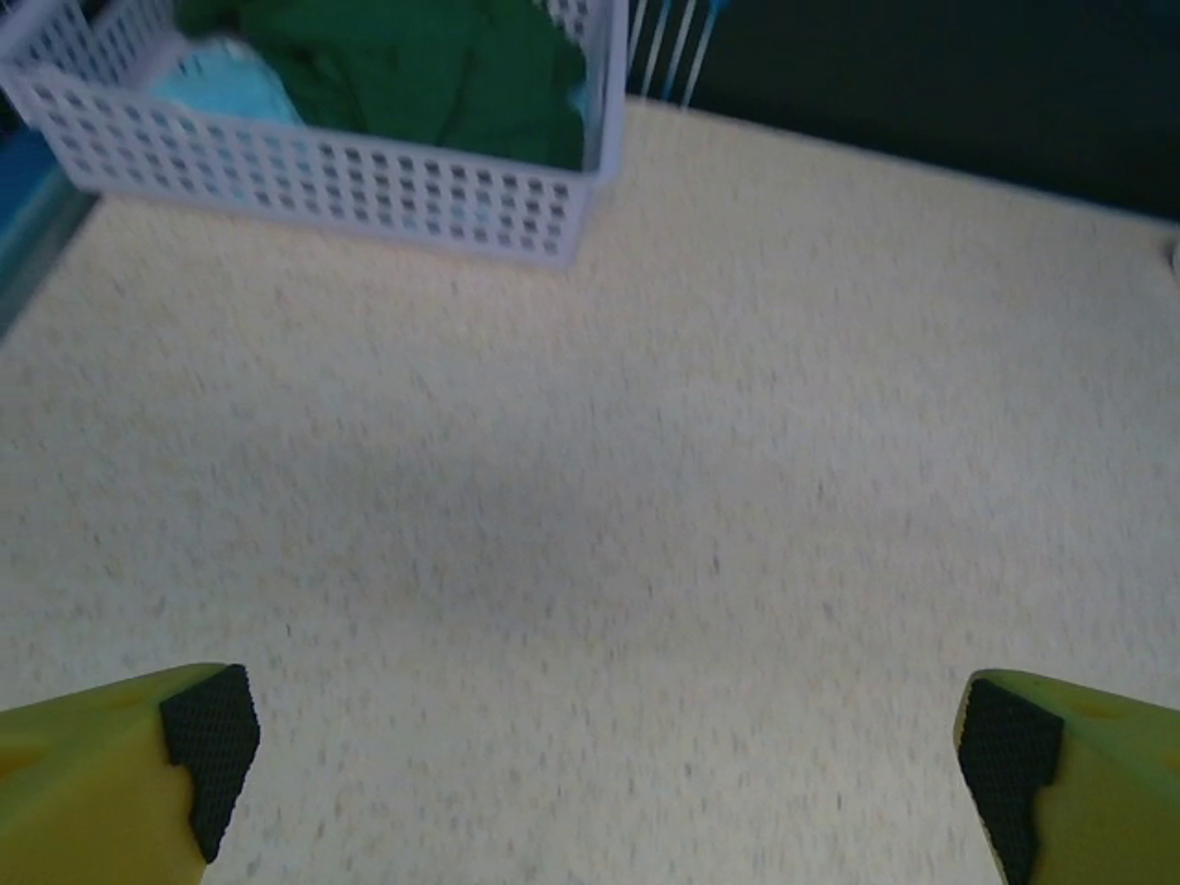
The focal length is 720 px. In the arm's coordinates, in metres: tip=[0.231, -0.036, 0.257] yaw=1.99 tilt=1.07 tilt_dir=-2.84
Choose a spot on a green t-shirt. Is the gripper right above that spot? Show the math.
Green t-shirt: at (424, 74)
Where the gripper would land: (476, 844)
Gap right in the image ≈ -0.078 m
Gap up in the image ≈ 0.407 m
Image right, in the arm's axes = (cos(yaw), sin(yaw)) = (cos(1.99), sin(1.99)) = (-0.407, 0.913)
Image up, in the arm's axes = (-sin(yaw), cos(yaw)) = (-0.913, -0.407)
Move = gap right × image right + gap up × image up = -0.078 × (-0.407, 0.913) + 0.407 × (-0.913, -0.407) = (-0.340, -0.237) m
Goal = tip + move = (0.231, -0.036) + (-0.340, -0.237) = (-0.109, -0.273) m
Distance to move = √((-0.340)² + (-0.237)²) = 0.414 m
Lined up (within 0.02 m)? 0.414 ≥ 0.02, so no
